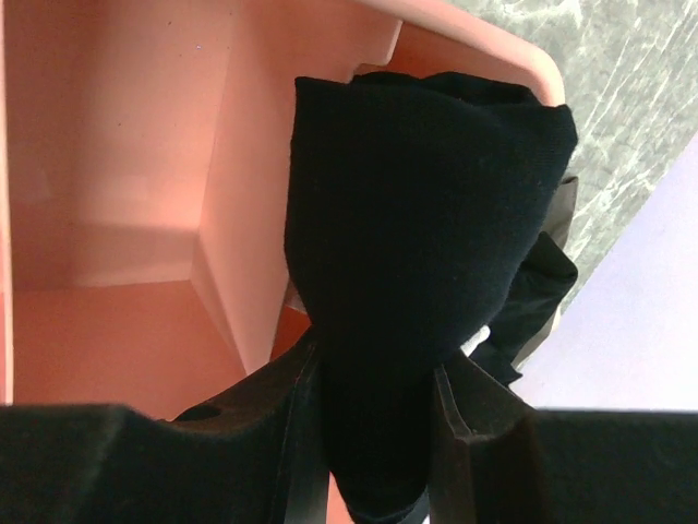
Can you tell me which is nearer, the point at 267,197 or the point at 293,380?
the point at 293,380

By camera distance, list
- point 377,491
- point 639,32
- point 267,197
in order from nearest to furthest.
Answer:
point 377,491
point 267,197
point 639,32

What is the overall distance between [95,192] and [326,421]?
0.108m

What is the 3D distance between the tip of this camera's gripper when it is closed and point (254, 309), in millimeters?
40

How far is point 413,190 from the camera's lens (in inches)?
3.51

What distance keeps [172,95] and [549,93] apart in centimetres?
11.2

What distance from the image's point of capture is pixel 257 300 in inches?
5.90

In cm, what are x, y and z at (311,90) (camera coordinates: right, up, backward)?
(-0.7, 3.2, -9.0)

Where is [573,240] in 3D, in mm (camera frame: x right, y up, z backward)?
(180, 17, -363)

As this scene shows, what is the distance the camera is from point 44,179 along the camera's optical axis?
14.8 cm

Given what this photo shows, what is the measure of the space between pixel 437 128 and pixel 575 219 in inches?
11.93

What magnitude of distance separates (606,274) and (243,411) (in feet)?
1.465

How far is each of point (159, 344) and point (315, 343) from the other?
0.258 ft

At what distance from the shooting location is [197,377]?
0.523 ft

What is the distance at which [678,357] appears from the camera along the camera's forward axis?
37.9cm

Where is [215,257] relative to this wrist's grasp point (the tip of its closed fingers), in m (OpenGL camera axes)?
(-0.058, 0.020, -0.025)

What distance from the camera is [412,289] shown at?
9.6cm

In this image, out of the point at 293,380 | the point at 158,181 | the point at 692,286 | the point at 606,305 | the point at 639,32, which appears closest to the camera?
the point at 293,380

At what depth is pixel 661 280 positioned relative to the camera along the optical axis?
0.398 meters

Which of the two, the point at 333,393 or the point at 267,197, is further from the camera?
the point at 267,197

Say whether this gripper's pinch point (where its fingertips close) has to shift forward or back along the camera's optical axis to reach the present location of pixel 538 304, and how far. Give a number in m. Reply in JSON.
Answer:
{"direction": "forward", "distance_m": 0.121}

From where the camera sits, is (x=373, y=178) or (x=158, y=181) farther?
(x=158, y=181)

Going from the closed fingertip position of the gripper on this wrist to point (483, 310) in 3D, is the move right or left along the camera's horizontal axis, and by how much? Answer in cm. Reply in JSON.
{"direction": "right", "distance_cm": 1.9}

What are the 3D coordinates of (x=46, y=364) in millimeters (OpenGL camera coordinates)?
(-87, -30, -147)

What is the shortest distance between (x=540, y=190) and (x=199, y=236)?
0.431ft

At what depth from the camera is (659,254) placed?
0.402 meters

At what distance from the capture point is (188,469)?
0.152 feet
